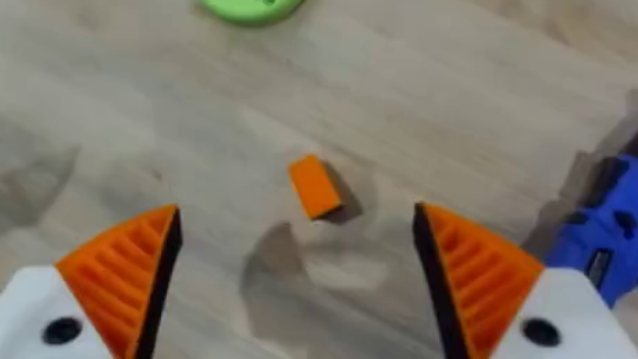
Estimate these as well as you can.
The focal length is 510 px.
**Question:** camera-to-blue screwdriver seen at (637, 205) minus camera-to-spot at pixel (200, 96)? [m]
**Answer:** -0.062 metres.

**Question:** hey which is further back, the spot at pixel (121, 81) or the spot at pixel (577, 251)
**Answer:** The spot at pixel (121, 81).

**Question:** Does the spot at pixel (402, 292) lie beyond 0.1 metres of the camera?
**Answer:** Yes.

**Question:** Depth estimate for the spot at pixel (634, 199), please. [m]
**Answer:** 0.310 metres.

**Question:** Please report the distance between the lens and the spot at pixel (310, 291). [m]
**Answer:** 0.353 metres.

